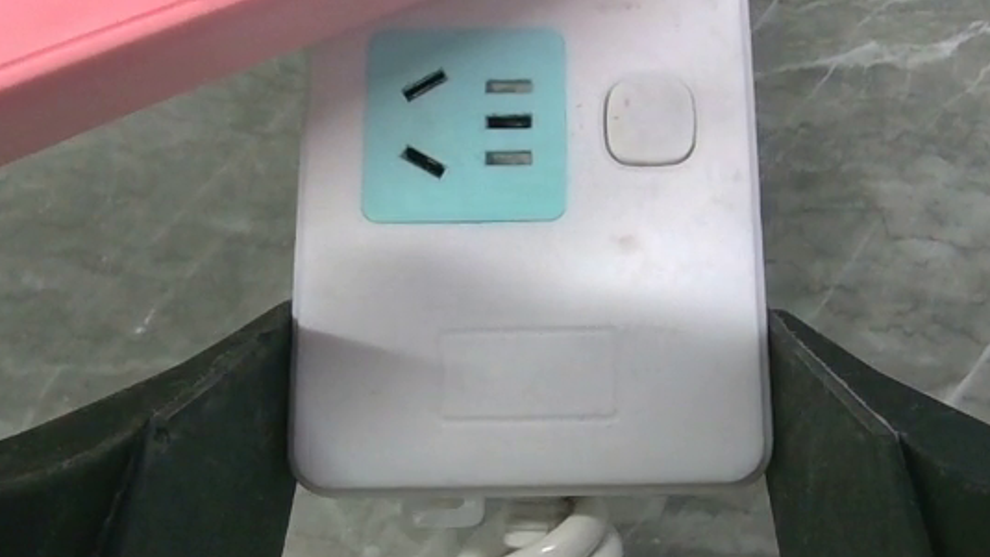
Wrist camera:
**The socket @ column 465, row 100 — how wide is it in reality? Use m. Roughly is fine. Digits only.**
0.03

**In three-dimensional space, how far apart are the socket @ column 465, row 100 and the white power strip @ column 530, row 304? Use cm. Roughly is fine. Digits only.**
3

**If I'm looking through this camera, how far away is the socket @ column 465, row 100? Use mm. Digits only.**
131

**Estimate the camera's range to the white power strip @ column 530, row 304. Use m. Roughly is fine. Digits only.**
0.13

